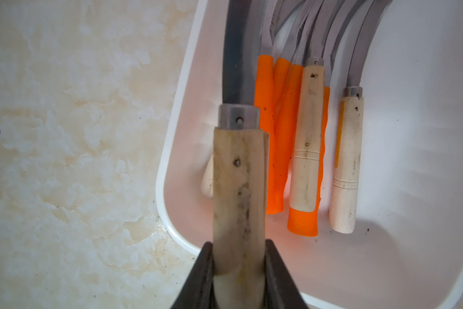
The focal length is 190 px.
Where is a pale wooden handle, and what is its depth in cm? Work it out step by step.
Position in the image: (305, 162)
Edge pixels: (301, 210), (313, 65)
Size in pixels = √((313 - 301)² + (210 - 65)²) = 145 px
Physical size ≈ 12.9 cm
Depth = focal length × physical size / size in pixels = 190 × 12.9 / 145 = 16.9 cm
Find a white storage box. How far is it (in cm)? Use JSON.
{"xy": [438, 169], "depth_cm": 17.5}
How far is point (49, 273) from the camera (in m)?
0.265
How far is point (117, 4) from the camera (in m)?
0.234
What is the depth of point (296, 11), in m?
0.206
